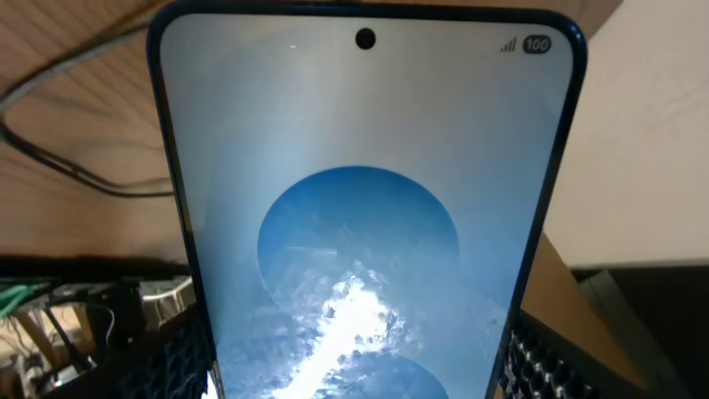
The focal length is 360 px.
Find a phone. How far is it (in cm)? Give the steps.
Pixel: (366, 121)
Edges: (177, 200), (547, 202)
Size in the image = √((547 - 177)² + (202 - 200)²) = 370 px
Actual size ≈ 7.7 cm
Depth = focal length · actual size / size in the image = 360 · 7.7 / 370 = 7.5 cm
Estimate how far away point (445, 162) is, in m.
0.071
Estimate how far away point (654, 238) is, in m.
0.620
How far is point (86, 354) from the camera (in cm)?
42.8
